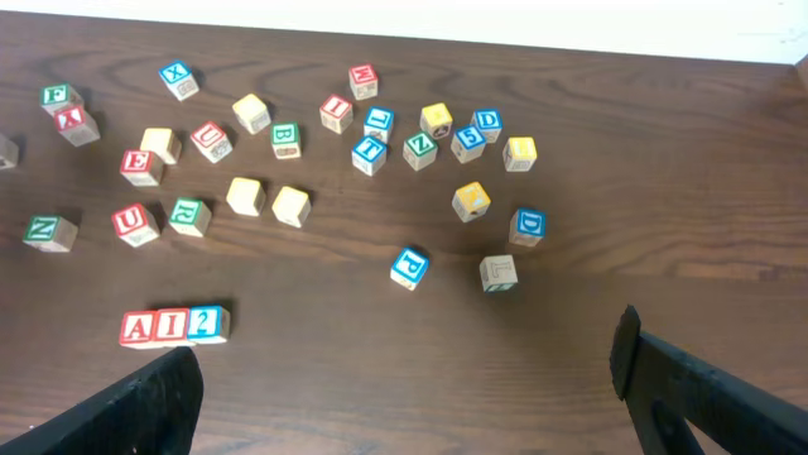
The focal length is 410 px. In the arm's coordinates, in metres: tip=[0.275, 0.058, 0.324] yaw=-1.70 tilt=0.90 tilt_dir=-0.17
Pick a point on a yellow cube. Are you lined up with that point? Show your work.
Yellow cube: pixel (472, 201)
Spot straight below the gripper: (382, 420)
Error right in the picture ~ 0.095 m
Error up in the picture ~ 0.222 m
Picture right, in the arm's axes = (cos(yaw), sin(yaw)) = (cos(-1.70), sin(-1.70)) = (-0.129, -0.992)
Picture up, in the arm's axes = (-sin(yaw), cos(yaw)) = (0.992, -0.129)
Move = error right * picture right + error up * picture up = 0.095 * (-0.129, -0.992) + 0.222 * (0.992, -0.129) = (0.208, -0.123) m
New position = tip + move = (0.275, 0.058) + (0.208, -0.123) = (0.483, -0.065) m
Length of the move = sqrt(0.208**2 + (-0.123)**2) = 0.242 m
Lined up (within 0.02 m)? 0.242 >= 0.02, so no
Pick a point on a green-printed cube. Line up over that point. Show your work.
Green-printed cube: pixel (190, 220)
Spot straight below the gripper: (382, 420)
Error right in the picture ~ -0.209 m
Error up in the picture ~ 0.188 m
Picture right, in the arm's axes = (cos(yaw), sin(yaw)) = (cos(-1.70), sin(-1.70)) = (-0.129, -0.992)
Picture up, in the arm's axes = (-sin(yaw), cos(yaw)) = (0.992, -0.129)
Move = error right * picture right + error up * picture up = -0.209 * (-0.129, -0.992) + 0.188 * (0.992, -0.129) = (0.213, 0.183) m
New position = tip + move = (0.275, 0.058) + (0.213, 0.183) = (0.488, 0.241) m
Length of the move = sqrt(0.213**2 + 0.183**2) = 0.281 m
Lined up to begin with (within 0.02 m)? 0.281 >= 0.02, so no
